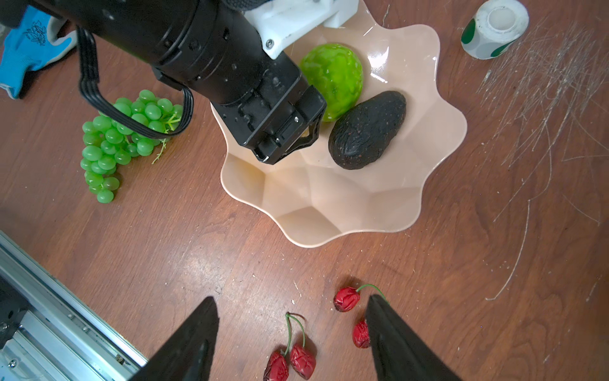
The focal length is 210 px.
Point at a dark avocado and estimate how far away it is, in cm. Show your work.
Pixel: (364, 130)
Edge pixels: (350, 109), (386, 147)
Size in the image = √((386 − 350)² + (147 − 109)²) = 52 px
True size ≈ 5.3 cm
Depth = focal length × true size ÷ size in the image = 210 × 5.3 ÷ 52 = 21.4 cm
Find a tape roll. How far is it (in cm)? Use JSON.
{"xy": [498, 24], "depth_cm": 24.6}
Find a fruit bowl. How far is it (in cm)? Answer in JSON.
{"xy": [322, 201], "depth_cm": 25.1}
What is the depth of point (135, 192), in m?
0.318
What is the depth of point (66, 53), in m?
0.361
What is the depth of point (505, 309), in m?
0.231
